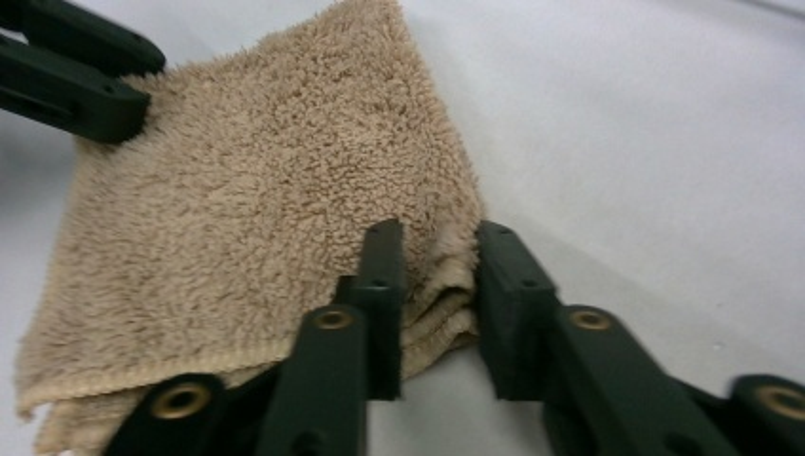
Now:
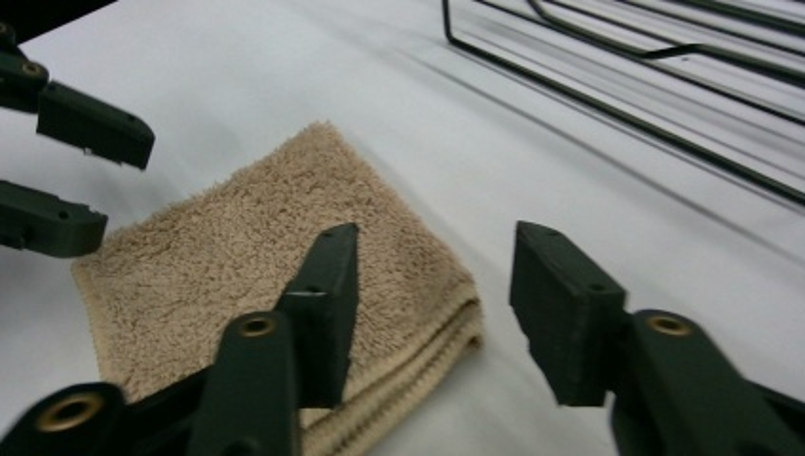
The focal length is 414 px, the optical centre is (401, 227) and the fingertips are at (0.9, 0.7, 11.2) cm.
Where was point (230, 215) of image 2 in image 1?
[243, 89]
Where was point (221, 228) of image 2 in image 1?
[227, 101]
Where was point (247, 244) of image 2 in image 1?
[247, 128]
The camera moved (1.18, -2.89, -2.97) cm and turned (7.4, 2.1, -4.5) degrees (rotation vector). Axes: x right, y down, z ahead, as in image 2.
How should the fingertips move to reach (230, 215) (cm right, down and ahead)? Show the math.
In image 1: (243, 89)
Lens distortion: small
With the camera's turn undone = (243, 89) rotated by (-7.4, -2.1, 4.5) degrees = (240, 133)
Disparity in y = 133 - 215 = -82 px
Pixels from centre = 133 - 227 = -94 px
Depth = (focal length · move down - pixels from centre · move ahead) / disparity = (414 · (-2.89) - (-94) · (-2.97)) / (-82) = (-1196.46 - 279.18) / (-82) = -1475.64 / (-82) = 18.0 cm
Right of the camera = (x - centre x) · depth / focal length = (230 - 401) · 18.0 / 414 = -7.4 cm
Down from the camera = (y - centre y) · depth / focal length = (215 - 227) · 18.0 / 414 = -0.5 cm
From the fingertips = (right, down, depth) - fingertips = (-7.4, -0.5, 18.0) - (0.9, 0.7, 11.2) = (-8.3, -1.2, 6.8) cm
Would the fingertips close on that exact spot? no
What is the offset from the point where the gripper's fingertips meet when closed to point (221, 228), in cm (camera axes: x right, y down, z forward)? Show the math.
In image 1: (227, 101)
Lens distortion: small
With the camera's turn undone = (227, 101) rotated by (-7.4, -2.1, 4.5) degrees = (223, 143)
Disparity in y = 143 - 228 = -85 px
Pixels from centre = 143 - 227 = -84 px
Depth = (focal length · move down - pixels from centre · move ahead) / disparity = (414 · (-2.89) - (-84) · (-2.97)) / (-85) = (-1196.46 - 249.48) / (-85) = -1445.94 / (-85) = 17.0 cm
Right of the camera = (x - centre x) · depth / focal length = (221 - 401) · 17.0 / 414 = -7.4 cm
Down from the camera = (y - centre y) · depth / focal length = (228 - 227) · 17.0 / 414 = 0.0 cm
From the fingertips = (right, down, depth) - fingertips = (-7.4, 0.0, 17.0) - (0.9, 0.7, 11.2) = (-8.3, -0.7, 5.8) cm
Would the fingertips close on that exact spot? no
